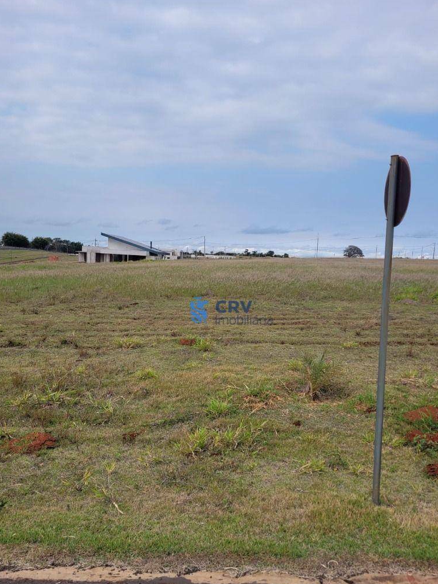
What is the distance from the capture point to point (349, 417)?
18.0 feet

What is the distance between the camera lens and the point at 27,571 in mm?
2820

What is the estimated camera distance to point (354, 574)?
2.79 meters

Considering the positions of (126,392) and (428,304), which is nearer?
(126,392)

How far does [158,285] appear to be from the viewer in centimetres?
1905

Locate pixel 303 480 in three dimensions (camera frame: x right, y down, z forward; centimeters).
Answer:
(76, 169, 400)

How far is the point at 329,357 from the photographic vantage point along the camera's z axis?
853 centimetres

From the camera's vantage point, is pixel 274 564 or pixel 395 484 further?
pixel 395 484

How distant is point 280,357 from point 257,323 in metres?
3.78

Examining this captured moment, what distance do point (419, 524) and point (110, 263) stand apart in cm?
3893

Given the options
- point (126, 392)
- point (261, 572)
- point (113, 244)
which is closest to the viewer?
point (261, 572)

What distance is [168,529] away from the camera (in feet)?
10.6

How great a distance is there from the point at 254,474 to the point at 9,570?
211 centimetres

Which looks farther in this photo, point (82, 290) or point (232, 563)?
point (82, 290)

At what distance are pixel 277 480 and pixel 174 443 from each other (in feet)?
3.97

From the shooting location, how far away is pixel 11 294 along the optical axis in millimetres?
16751

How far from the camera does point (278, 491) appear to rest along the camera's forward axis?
3.77 meters

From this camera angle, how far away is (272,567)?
2.84 m

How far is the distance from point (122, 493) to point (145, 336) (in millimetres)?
6475

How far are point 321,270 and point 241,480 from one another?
25.6m

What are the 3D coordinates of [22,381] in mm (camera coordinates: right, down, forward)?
(-2848, 1297, 6405)

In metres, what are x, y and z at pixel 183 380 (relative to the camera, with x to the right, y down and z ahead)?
(-0.52, 1.32, 6.61)

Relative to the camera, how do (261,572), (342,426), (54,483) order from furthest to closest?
(342,426)
(54,483)
(261,572)
